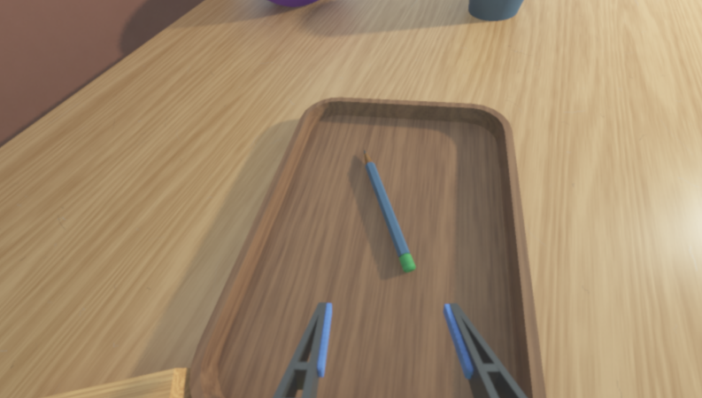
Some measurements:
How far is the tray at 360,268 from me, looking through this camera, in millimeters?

164 millimeters.

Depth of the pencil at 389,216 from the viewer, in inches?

6.8 inches.

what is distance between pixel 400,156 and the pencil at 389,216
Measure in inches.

2.3 inches.

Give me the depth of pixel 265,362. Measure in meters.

0.144 meters.

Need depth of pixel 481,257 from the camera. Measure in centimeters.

15.7 centimeters.

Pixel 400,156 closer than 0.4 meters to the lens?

Yes.

